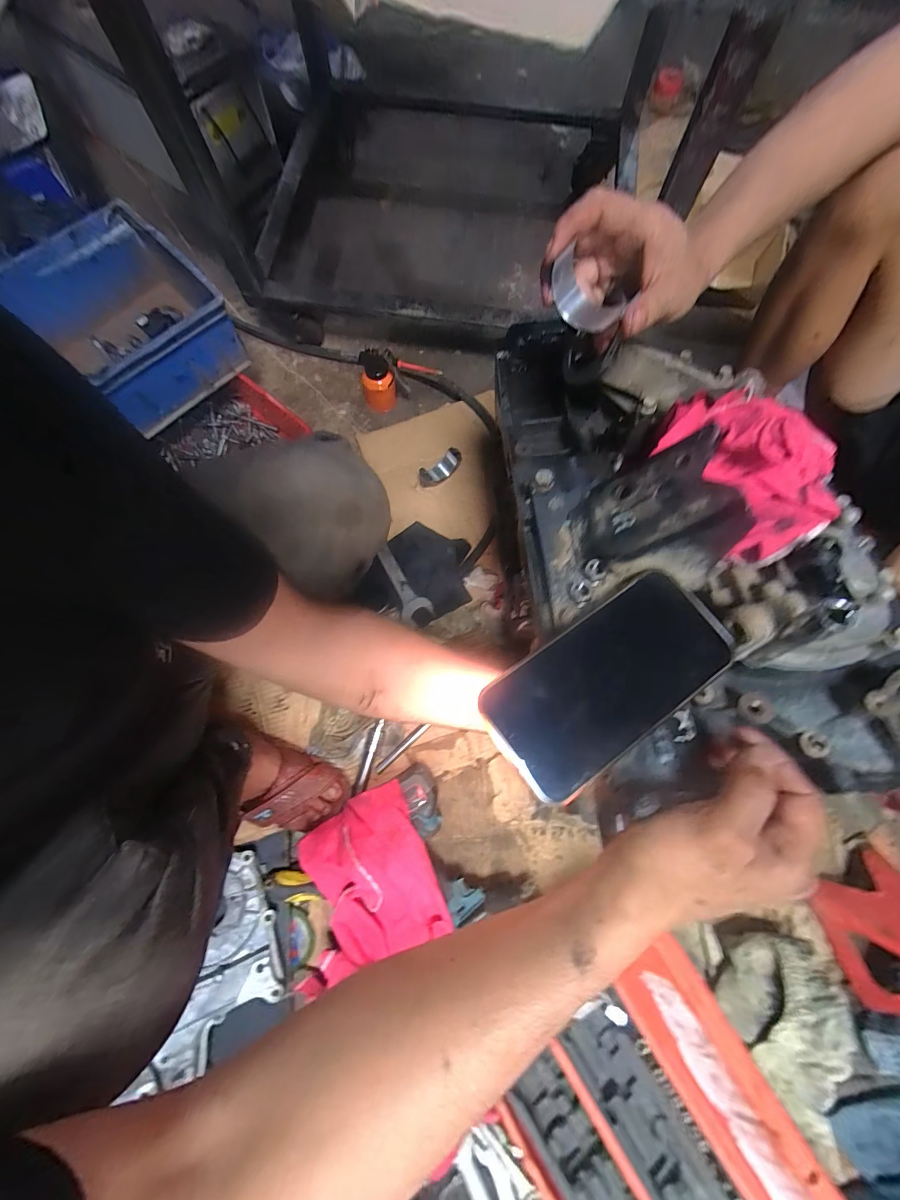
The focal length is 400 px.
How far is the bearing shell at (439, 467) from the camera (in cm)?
73.5
